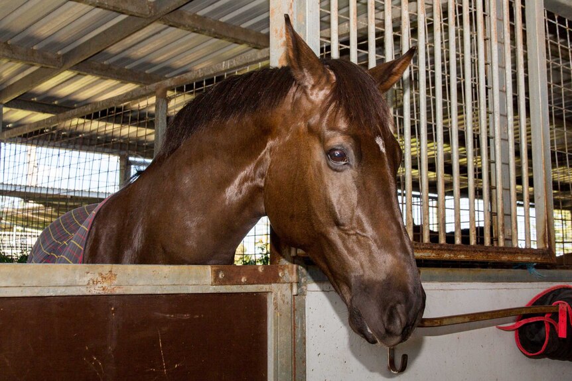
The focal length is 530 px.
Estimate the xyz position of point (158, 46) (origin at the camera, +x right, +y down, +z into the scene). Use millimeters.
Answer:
(-1506, -1705, 6258)

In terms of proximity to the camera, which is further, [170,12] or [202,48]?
[202,48]

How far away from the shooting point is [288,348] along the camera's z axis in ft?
5.58

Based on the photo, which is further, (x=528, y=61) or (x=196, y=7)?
(x=196, y=7)

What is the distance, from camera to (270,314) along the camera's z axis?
168cm

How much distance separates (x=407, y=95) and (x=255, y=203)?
0.93 m

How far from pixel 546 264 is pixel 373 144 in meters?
1.79

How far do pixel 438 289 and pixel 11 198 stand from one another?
26.5 ft

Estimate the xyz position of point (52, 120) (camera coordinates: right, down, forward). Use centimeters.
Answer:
(-233, -70, 530)

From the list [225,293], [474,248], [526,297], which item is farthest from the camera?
[526,297]

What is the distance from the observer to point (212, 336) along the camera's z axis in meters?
1.50

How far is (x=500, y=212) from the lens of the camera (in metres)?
2.52

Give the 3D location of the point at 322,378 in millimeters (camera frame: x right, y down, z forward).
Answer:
(126, 640, 1810)

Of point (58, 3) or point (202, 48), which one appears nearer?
point (58, 3)

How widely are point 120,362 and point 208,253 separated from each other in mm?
595

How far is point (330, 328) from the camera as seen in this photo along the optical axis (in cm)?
186

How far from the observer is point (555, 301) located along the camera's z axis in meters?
2.46

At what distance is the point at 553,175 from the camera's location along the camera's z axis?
43.8 ft

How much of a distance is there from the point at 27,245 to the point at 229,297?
20.8 ft

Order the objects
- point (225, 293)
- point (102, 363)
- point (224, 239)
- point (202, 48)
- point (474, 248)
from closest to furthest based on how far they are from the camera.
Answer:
point (102, 363)
point (225, 293)
point (224, 239)
point (474, 248)
point (202, 48)

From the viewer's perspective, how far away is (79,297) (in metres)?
1.27

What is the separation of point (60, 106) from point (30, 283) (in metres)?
7.42

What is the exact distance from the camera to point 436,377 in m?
2.19
